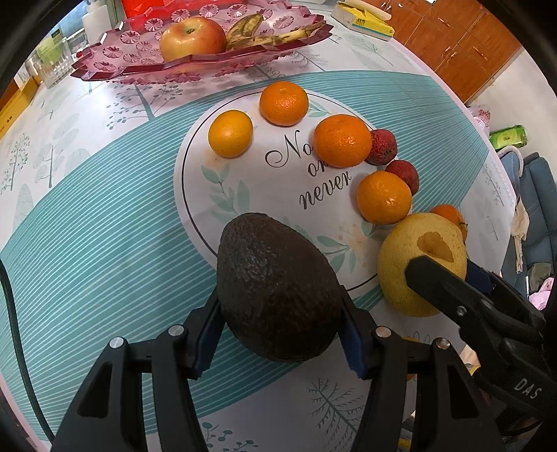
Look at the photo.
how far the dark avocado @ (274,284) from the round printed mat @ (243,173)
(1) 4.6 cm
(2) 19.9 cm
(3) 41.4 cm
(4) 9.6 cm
4
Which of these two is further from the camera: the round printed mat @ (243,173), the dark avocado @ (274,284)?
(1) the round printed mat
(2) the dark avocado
1
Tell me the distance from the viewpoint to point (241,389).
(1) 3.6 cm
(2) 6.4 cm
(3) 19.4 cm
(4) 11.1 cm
4
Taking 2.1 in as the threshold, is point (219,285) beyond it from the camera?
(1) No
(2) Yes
2
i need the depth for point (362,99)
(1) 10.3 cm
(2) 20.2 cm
2
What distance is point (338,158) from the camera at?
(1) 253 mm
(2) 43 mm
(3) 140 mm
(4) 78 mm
3
